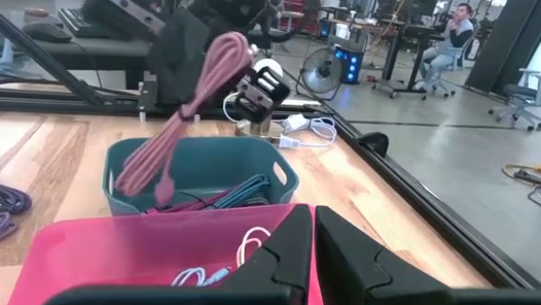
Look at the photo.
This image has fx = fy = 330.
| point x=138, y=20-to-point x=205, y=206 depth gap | 14 cm |
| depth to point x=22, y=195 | 39 cm |
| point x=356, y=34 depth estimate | 426 cm |
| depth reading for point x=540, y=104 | 395 cm |
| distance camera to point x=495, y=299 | 3 cm |
